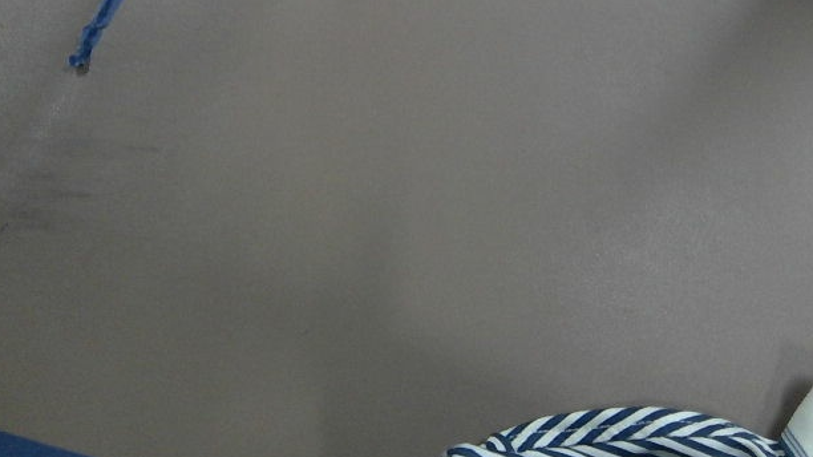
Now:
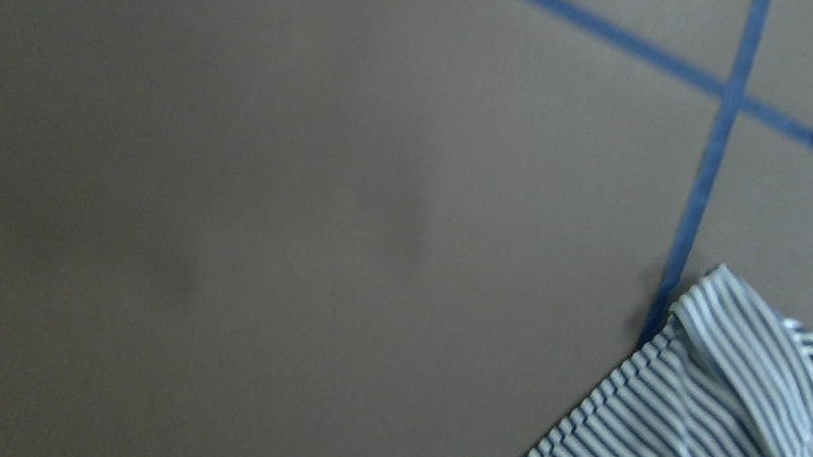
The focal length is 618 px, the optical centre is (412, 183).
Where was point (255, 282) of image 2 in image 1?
out of view
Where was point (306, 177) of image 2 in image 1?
out of view
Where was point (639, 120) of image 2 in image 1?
out of view
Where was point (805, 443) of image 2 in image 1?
out of view
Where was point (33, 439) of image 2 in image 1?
out of view
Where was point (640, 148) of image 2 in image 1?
out of view
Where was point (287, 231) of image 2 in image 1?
out of view
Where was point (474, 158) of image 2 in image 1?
out of view
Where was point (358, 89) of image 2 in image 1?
out of view
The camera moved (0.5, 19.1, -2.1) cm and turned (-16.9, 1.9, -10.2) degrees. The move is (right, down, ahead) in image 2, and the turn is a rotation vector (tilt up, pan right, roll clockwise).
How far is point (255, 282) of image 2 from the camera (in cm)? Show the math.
Same point in image 1: out of view, so can't triangulate
Estimated depth ≈ 23.9 cm
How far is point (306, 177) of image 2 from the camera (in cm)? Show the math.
Same point in image 1: out of view, so can't triangulate
Estimated depth ≈ 24.8 cm
